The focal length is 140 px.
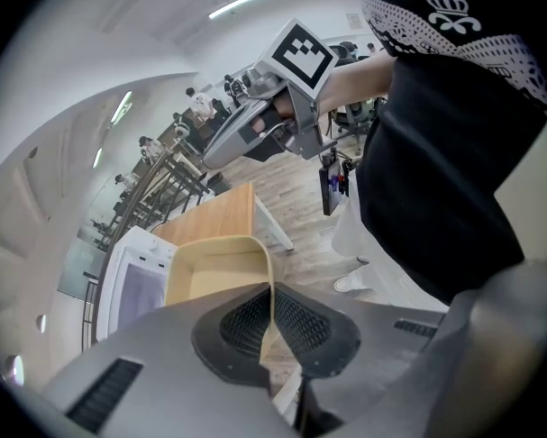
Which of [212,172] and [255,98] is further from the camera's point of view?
[212,172]

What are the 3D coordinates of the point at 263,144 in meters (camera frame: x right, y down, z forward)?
(-0.015, -0.116, 0.198)

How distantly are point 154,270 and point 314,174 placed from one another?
5.110 ft

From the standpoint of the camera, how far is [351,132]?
1.418 metres

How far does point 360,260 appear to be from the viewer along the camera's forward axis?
0.882 metres

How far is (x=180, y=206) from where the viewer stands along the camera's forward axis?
227.9 cm

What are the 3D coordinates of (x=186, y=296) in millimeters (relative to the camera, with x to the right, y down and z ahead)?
(-116, 104, 152)

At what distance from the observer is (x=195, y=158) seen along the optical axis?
333.5 cm

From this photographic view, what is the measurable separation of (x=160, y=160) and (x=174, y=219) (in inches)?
49.25

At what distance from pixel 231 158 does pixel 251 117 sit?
0.053 meters

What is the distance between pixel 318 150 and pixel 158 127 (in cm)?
532.3

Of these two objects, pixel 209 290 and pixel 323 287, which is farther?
pixel 323 287

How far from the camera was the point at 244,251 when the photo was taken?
6.00 inches

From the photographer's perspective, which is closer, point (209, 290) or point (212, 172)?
point (209, 290)

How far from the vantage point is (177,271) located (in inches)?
6.06

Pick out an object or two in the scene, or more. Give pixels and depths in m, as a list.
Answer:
- shallow beige plastic food container [213,276]: 0.157 m

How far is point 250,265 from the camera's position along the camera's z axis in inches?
5.87

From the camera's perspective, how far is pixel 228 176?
2.285 meters
